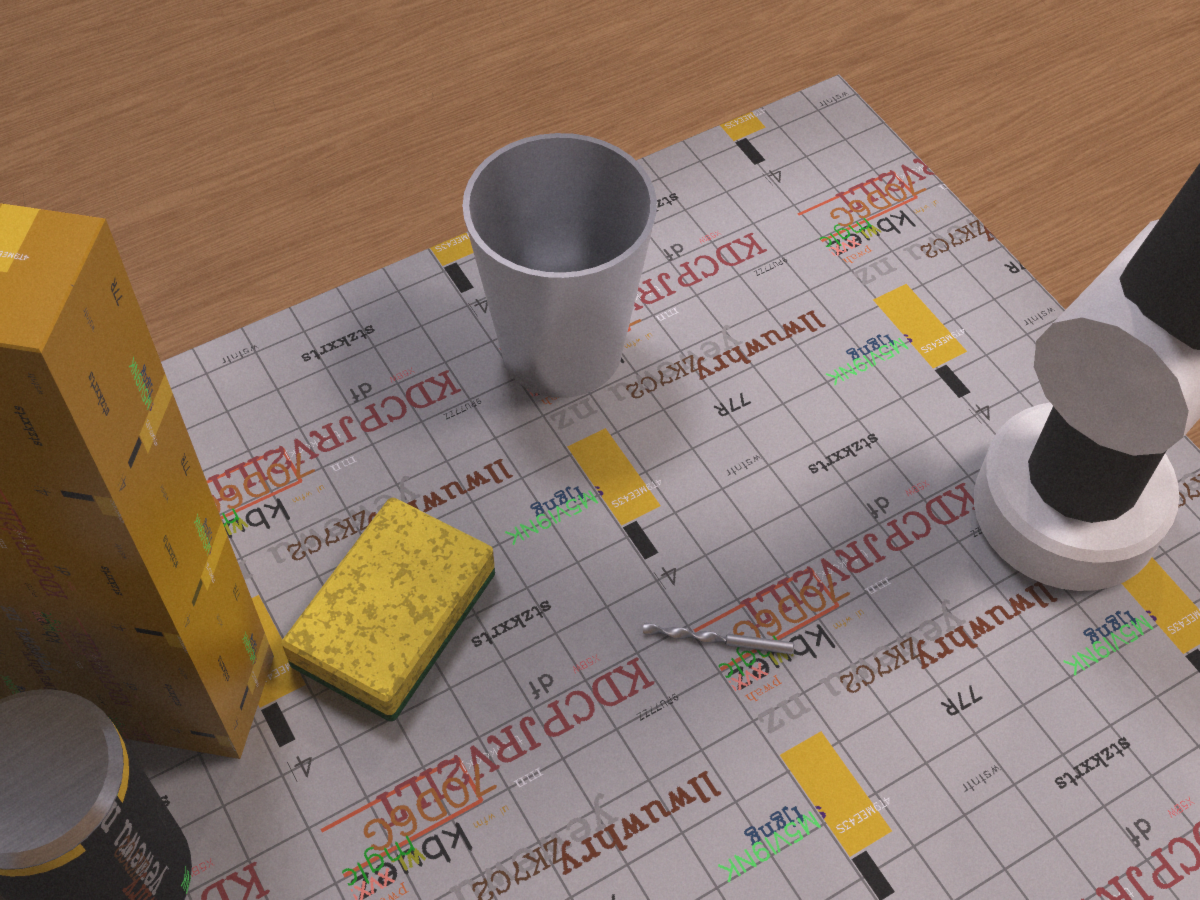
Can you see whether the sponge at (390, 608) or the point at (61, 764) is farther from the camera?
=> The sponge at (390, 608)
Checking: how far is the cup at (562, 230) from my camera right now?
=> Around 760 millimetres
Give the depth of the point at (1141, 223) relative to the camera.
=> Around 1721 millimetres
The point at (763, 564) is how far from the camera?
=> Around 716 millimetres
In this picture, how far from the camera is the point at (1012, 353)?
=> Around 787 millimetres
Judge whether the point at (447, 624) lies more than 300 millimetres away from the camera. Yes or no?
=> Yes
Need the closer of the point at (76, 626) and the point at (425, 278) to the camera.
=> The point at (76, 626)
